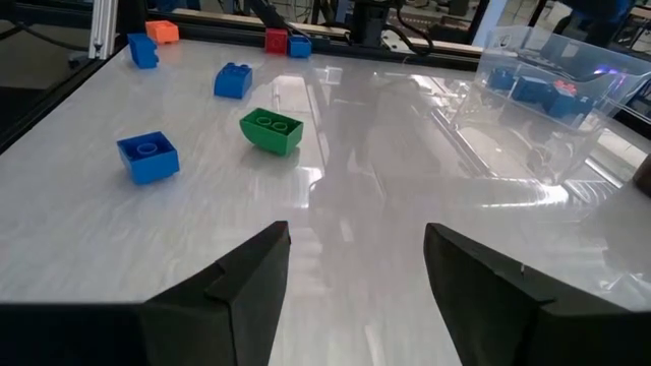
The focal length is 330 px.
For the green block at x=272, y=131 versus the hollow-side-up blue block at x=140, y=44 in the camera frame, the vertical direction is down.
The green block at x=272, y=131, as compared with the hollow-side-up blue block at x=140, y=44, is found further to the right in the image.
